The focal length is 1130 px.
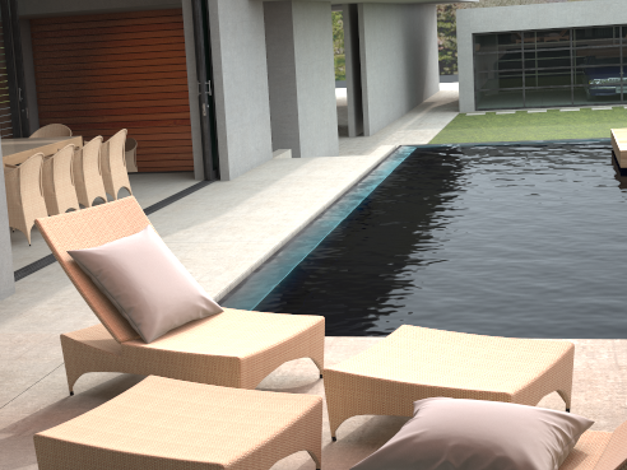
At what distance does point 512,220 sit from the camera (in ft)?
34.9

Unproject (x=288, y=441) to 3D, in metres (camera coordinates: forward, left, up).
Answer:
(3.89, 0.09, -0.71)

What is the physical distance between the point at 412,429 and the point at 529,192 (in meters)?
9.17

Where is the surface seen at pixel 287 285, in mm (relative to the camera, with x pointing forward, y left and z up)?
(8505, 200, -382)

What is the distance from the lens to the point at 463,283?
830 centimetres

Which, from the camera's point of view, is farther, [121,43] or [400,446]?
[121,43]

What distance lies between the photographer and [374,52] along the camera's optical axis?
26215 millimetres

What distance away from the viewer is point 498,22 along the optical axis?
99.0ft

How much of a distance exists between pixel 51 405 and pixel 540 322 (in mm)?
3334

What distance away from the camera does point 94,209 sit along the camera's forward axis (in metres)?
5.44

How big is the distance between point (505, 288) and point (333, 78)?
13770mm

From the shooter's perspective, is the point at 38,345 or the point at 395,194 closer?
the point at 38,345

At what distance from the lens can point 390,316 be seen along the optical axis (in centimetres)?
749

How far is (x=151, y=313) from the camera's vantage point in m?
5.03

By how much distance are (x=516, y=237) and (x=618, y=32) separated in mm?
21497

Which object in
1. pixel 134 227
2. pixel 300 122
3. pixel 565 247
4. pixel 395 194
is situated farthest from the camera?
pixel 300 122

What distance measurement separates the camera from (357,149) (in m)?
22.7

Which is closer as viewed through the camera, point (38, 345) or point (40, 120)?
point (38, 345)

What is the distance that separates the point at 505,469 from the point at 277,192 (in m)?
10.2

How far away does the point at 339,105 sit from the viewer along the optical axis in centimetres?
3634

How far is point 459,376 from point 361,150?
18.3 m

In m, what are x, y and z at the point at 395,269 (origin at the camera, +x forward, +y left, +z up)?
(8.89, -0.64, -0.27)

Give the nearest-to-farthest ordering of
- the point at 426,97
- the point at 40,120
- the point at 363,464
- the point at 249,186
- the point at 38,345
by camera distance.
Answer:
the point at 363,464 → the point at 38,345 → the point at 249,186 → the point at 40,120 → the point at 426,97
